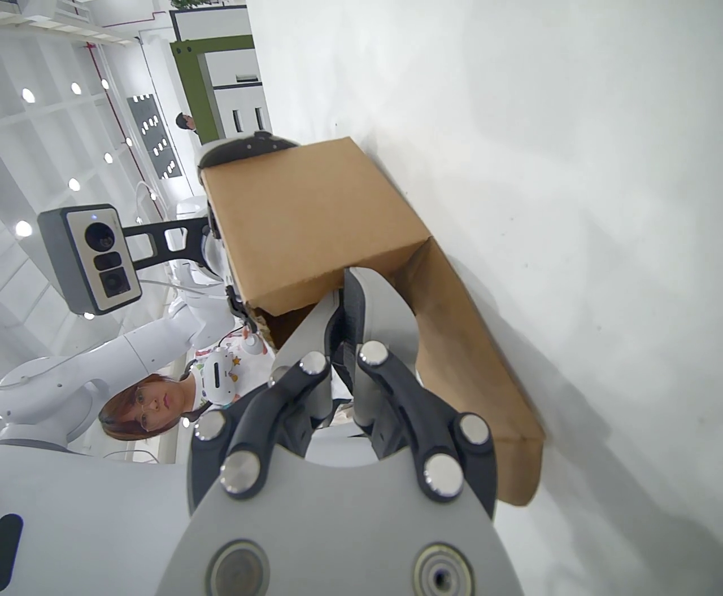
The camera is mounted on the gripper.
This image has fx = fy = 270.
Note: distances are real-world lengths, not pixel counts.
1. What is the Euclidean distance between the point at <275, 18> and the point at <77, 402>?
around 61.2 cm
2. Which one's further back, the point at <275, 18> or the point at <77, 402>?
the point at <77, 402>
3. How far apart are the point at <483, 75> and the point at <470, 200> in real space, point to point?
around 3.4 cm
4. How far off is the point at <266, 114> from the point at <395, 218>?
around 160.9 cm
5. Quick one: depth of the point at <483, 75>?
around 6.8 cm
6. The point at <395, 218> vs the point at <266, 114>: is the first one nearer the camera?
yes
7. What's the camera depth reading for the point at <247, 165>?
around 13.9 cm
